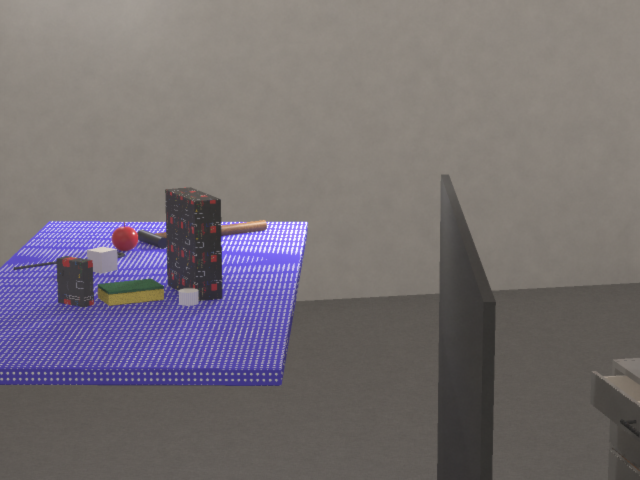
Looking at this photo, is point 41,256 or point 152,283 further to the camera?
point 41,256

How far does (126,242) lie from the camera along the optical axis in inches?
133.56

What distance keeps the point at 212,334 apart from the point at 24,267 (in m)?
0.70

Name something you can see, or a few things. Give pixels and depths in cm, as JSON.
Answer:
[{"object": "block", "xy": [103, 259], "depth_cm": 319.5}]

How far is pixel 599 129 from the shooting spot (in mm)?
6799

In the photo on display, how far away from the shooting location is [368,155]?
21.656 feet

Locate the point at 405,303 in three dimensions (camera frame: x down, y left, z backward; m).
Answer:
(0.277, -0.373, -6.614)

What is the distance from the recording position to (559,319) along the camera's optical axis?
20.778 ft

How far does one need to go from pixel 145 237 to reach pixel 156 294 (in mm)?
550

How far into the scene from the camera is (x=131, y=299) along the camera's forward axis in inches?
115.47

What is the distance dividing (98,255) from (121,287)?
270mm

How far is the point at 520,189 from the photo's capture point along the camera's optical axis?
6777 mm

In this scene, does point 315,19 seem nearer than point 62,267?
No

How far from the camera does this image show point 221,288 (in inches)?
116.87

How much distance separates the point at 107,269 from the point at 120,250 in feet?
0.69

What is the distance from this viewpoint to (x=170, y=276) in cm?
306.7

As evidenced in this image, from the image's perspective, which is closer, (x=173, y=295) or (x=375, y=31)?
(x=173, y=295)

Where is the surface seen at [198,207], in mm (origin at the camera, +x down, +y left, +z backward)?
(-62, 234, -2916)
